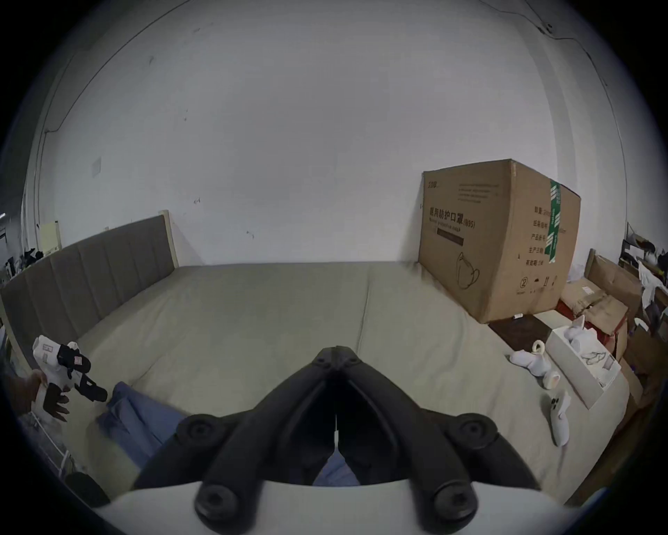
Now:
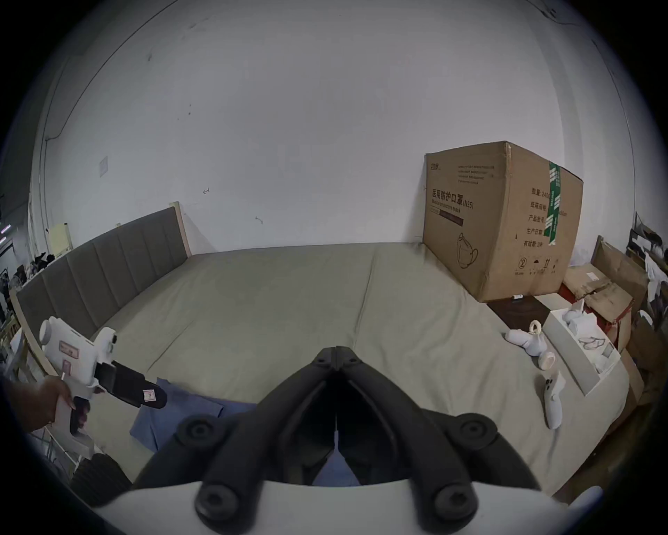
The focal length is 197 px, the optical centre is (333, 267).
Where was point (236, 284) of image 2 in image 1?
[224, 302]
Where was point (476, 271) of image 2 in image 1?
[477, 292]
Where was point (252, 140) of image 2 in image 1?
[247, 150]
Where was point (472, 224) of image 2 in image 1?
[474, 244]
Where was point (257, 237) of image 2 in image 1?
[247, 252]
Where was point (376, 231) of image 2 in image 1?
[372, 250]
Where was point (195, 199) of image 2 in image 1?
[185, 208]
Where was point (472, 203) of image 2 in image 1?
[473, 223]
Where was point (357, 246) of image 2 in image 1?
[352, 264]
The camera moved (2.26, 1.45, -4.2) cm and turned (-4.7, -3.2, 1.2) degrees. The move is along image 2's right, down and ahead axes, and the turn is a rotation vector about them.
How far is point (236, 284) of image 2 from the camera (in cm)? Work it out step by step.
Match in image 1: (224, 302)
Lens distortion: too large to triangulate
Depth by eye ≈ 71.8 cm
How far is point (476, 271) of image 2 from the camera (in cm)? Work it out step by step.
Match in image 1: (477, 292)
Lens distortion: too large to triangulate
Depth by eye ≈ 55.2 cm
